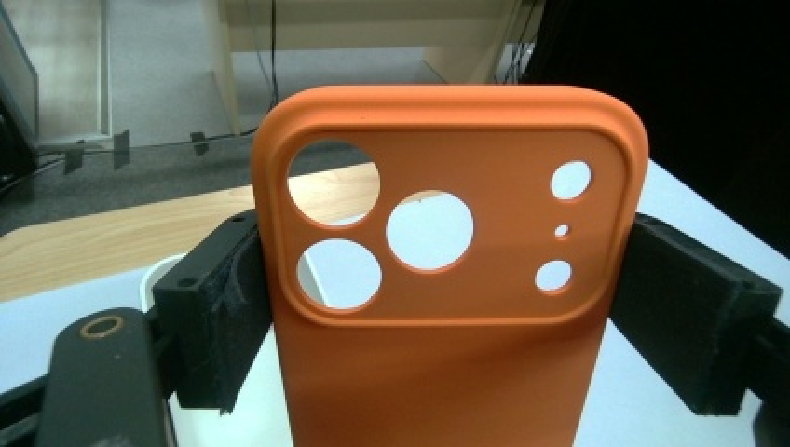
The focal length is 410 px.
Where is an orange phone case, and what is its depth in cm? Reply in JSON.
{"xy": [451, 365], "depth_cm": 9.2}
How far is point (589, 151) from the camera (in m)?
0.075
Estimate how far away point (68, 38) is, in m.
1.902
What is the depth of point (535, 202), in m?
0.079
